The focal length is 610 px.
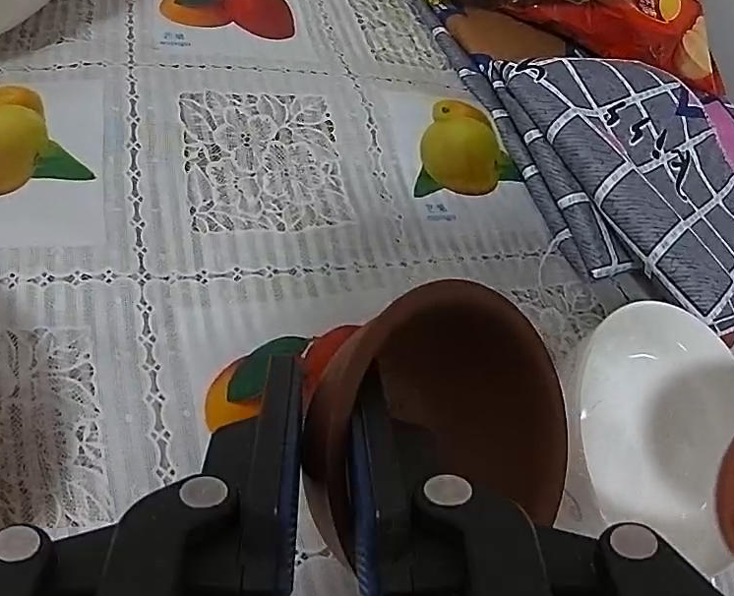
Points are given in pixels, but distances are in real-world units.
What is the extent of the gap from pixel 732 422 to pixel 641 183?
129mm

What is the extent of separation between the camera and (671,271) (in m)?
0.270

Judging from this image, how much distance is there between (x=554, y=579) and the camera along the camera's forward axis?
0.071 m

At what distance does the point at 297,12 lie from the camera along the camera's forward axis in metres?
0.348

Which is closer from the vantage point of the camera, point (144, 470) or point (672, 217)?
point (144, 470)

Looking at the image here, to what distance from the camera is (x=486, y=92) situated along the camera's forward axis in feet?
1.157

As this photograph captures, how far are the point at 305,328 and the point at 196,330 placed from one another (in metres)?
0.045

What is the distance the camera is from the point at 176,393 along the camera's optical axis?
0.709ft

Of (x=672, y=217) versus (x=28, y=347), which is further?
(x=672, y=217)

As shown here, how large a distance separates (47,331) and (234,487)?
164mm

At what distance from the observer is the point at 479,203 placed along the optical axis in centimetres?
32.1

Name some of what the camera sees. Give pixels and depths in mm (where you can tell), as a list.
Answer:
- brown bowl (456,403): 129 mm
- folded grey checked cloth (642,166)
- white bowl (653,422): 261 mm

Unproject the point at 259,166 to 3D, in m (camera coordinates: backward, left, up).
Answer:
(-0.279, 0.051, 0.062)

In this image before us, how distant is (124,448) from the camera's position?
0.200m

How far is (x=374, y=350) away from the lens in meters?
0.108

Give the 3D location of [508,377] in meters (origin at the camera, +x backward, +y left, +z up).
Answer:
(-0.129, -0.031, -0.018)

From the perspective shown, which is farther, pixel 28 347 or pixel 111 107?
pixel 111 107

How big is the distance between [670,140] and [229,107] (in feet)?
0.914
